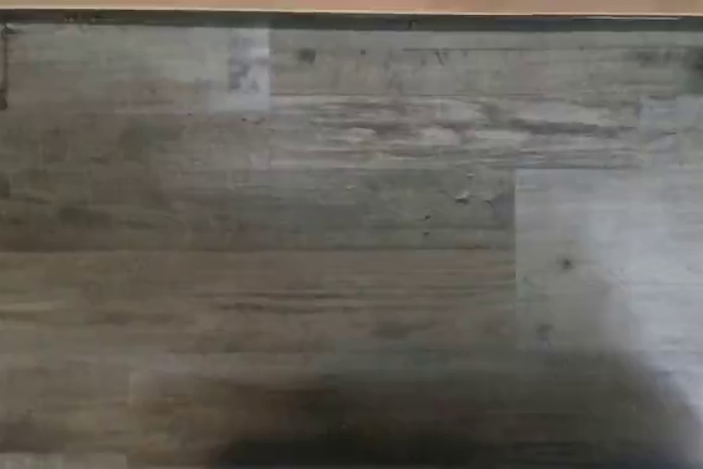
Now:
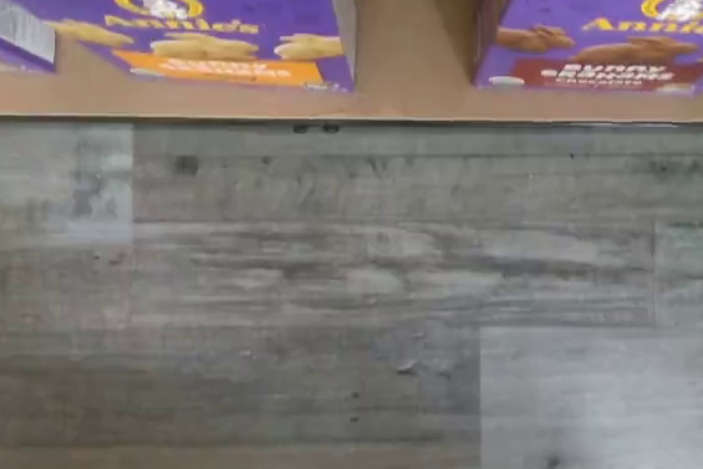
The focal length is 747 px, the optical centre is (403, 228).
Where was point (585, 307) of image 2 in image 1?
[589, 155]
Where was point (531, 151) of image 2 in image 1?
[552, 44]
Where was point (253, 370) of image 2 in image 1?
[355, 199]
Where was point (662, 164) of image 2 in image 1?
[645, 54]
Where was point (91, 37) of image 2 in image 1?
out of view
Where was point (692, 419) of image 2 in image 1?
[665, 234]
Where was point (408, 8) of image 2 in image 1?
out of view
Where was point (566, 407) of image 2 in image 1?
[575, 225]
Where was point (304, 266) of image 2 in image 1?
[390, 126]
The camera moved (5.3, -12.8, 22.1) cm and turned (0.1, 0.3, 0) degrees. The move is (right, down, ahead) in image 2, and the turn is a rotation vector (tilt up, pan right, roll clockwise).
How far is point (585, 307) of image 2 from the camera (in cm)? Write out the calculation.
Same point in image 1: (589, 155)
Lens distortion: small
Without the rotation = (589, 155) rotated by (-0.1, -0.3, 0) degrees = (585, 156)
Disparity in y = 156 - 307 = -151 px
Pixels from centre = 156 - 228 = -72 px
Depth = (focal length * move down - pixels from centre * move ahead) / disparity = (747 * (-12.8) - (-72) * 22.1) / (-151) = (-9561.6 - (-1591.2)) / (-151) = -7970.4 / (-151) = 52.8 cm
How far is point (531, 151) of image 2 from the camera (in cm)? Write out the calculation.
Same point in image 1: (552, 44)
Lens distortion: small
Without the rotation = (552, 44) rotated by (-0.1, -0.3, 0) degrees = (548, 46)
Disparity in y = 46 - 151 = -105 px
Pixels from centre = 46 - 228 = -182 px
Depth = (focal length * move down - pixels from centre * move ahead) / disparity = (747 * (-12.8) - (-182) * 22.1) / (-105) = (-9561.6 - (-4022.2)) / (-105) = -5539.4 / (-105) = 52.8 cm
